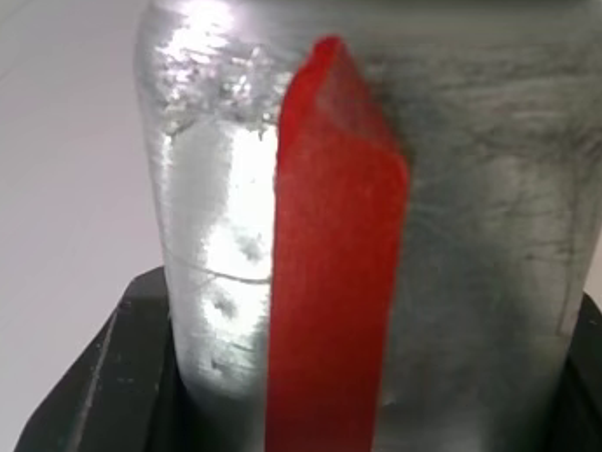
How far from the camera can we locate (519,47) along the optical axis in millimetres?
56

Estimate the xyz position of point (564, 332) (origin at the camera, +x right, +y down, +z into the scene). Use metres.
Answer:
(0.025, 0.010, 0.065)

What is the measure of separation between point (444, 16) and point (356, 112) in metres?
0.011

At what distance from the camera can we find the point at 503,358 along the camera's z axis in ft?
0.202

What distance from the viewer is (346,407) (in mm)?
61

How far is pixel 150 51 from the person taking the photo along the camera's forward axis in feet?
0.204

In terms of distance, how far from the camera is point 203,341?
6.3cm

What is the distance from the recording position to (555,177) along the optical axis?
57 millimetres

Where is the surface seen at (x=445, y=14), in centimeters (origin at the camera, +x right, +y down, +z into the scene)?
(1.2, -1.7, 5.6)

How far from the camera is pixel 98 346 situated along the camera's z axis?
71 mm

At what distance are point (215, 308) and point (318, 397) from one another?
0.012 m

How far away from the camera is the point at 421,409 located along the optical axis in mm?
61

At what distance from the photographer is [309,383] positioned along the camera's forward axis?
60mm

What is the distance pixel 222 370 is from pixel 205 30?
1.19 inches

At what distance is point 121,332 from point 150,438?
0.048 ft

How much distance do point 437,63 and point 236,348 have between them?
0.096 feet

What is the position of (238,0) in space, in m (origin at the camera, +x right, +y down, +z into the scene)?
(-0.005, -0.019, 0.058)
